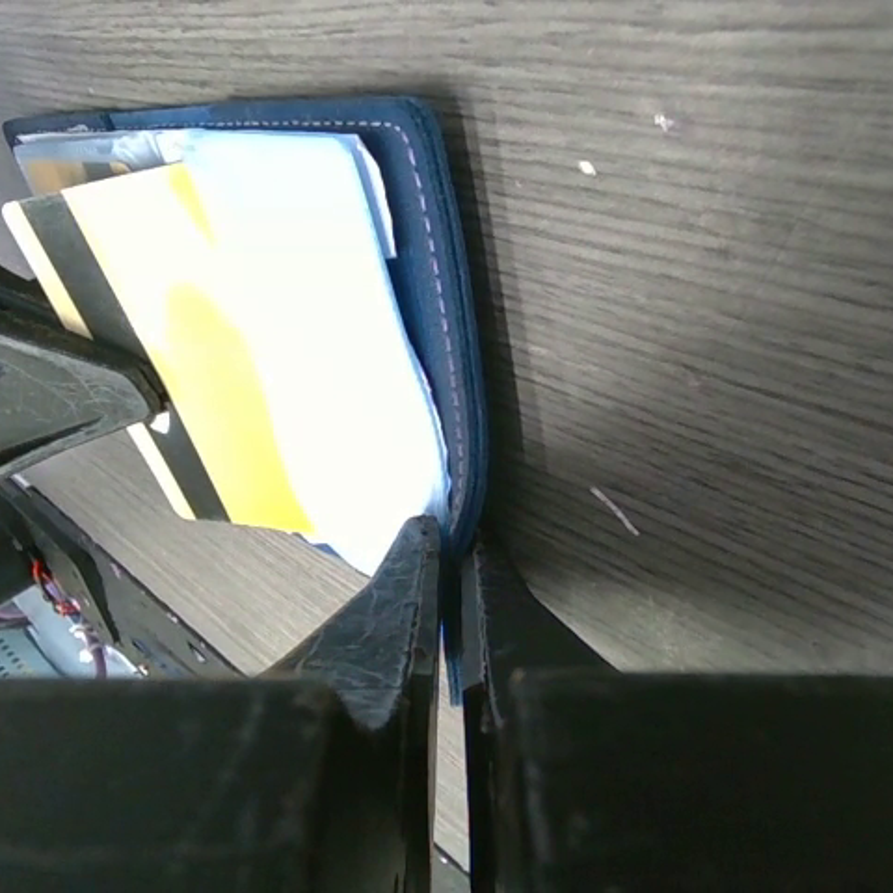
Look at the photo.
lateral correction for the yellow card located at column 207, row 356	left
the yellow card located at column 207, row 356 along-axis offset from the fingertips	4 cm
